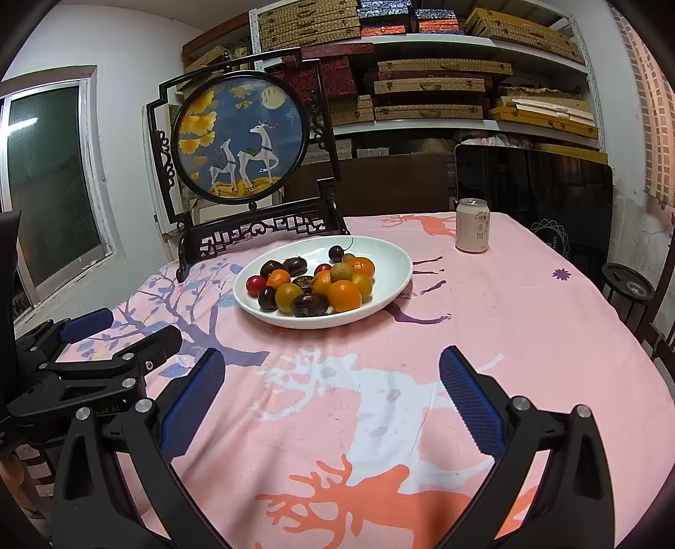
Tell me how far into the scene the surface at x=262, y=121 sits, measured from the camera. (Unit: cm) Close to 46.7cm.
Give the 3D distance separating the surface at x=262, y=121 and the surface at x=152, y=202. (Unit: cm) About 112.9cm.
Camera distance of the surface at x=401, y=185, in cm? I'd estimate 112.9cm.
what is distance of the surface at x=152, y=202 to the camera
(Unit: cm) The depth is 117.1cm.
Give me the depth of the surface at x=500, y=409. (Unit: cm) It's about 6.2cm away.
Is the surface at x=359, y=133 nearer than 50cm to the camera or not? No.
